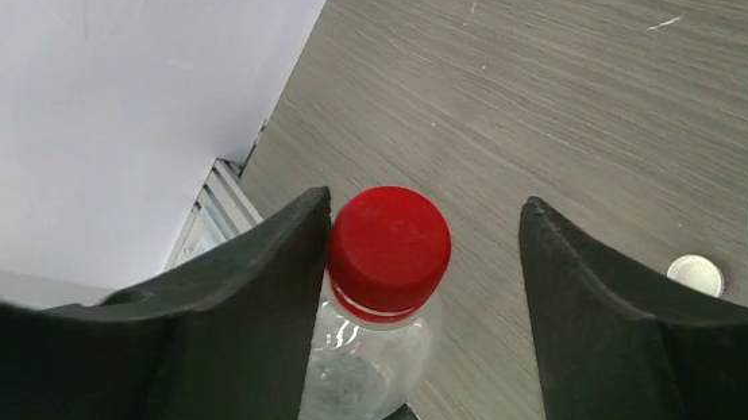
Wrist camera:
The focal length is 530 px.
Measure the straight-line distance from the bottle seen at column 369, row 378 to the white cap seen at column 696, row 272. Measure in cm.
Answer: 22.2 centimetres
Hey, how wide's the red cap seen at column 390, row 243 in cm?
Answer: 2.9 centimetres
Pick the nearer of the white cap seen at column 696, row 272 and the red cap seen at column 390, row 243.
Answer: the red cap
